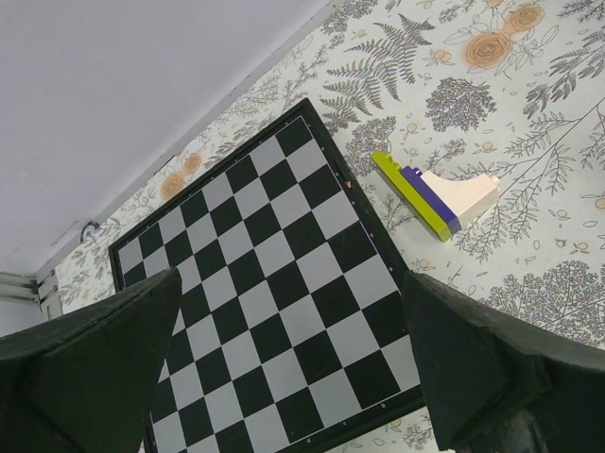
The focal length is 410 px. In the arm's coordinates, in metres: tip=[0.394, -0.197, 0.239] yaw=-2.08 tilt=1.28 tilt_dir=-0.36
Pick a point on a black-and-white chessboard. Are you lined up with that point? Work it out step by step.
Black-and-white chessboard: at (290, 373)
Where the gripper would land, going straight down: (415, 340)
Offset right in the picture: about -0.107 m
Offset up in the picture: about -0.023 m
Picture right, in the arm's axes = (cos(yaw), sin(yaw)) = (cos(-2.08), sin(-2.08)) = (-0.487, -0.873)
Picture up, in the arm's axes = (-sin(yaw), cos(yaw)) = (0.873, -0.487)
Move = offset right * picture right + offset up * picture up = -0.107 * (-0.487, -0.873) + (-0.023) * (0.873, -0.487) = (0.032, 0.105) m
Target = tip + move = (0.394, -0.197) + (0.032, 0.105) = (0.426, -0.092) m
Distance to move = sqrt(0.032^2 + 0.105^2) = 0.110 m
Lined up (within 0.02 m)? 0.110 >= 0.02, so no
